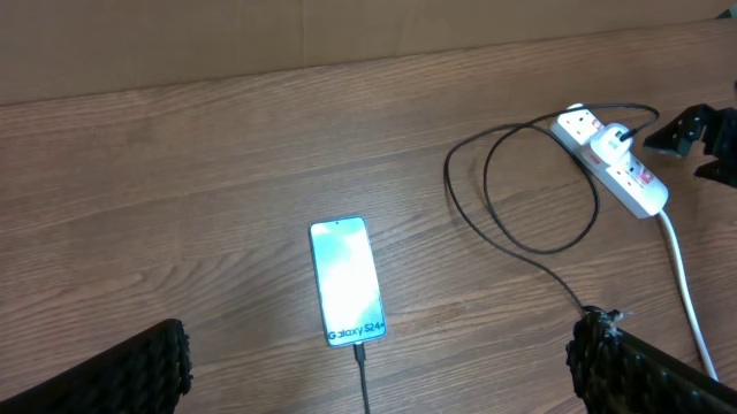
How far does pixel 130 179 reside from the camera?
481 mm

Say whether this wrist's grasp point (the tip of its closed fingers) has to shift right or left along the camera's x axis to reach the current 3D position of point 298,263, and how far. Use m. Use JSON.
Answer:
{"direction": "left", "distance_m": 0.091}

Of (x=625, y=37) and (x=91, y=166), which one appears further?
(x=625, y=37)

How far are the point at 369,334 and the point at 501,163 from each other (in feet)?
1.046

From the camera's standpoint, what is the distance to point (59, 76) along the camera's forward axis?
18.28 inches

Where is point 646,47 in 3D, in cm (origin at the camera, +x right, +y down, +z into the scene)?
(51.0, -29.5, 68.2)

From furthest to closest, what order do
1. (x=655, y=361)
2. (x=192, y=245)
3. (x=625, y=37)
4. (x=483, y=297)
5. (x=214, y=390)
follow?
(x=625, y=37)
(x=483, y=297)
(x=192, y=245)
(x=214, y=390)
(x=655, y=361)

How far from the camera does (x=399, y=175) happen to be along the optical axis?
53.9 cm

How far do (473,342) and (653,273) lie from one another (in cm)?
30.9

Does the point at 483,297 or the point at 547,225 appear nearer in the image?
the point at 483,297

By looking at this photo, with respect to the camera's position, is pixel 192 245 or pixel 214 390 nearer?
pixel 214 390

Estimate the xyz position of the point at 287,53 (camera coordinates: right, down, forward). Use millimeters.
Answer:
(-117, -219, 530)

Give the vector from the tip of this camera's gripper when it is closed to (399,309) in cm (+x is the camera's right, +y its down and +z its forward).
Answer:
(3.9, 10.0, 39.3)

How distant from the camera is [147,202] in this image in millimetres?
477

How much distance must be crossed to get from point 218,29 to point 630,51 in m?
0.698

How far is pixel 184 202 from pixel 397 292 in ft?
0.989

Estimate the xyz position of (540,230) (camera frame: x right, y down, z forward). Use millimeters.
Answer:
(252, 34, 550)

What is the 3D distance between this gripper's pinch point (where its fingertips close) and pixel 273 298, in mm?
400

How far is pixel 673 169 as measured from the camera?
616 millimetres

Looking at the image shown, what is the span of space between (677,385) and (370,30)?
1.786 feet

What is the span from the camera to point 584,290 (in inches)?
21.06

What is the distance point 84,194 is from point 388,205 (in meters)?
0.391

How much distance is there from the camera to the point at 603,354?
0.267ft

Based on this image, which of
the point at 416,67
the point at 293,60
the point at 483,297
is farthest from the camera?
the point at 416,67

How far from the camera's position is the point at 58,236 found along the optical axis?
451 millimetres

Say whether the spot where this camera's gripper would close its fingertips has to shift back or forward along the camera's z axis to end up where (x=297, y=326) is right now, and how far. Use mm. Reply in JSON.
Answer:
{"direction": "forward", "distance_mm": 369}

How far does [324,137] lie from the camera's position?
0.538 metres
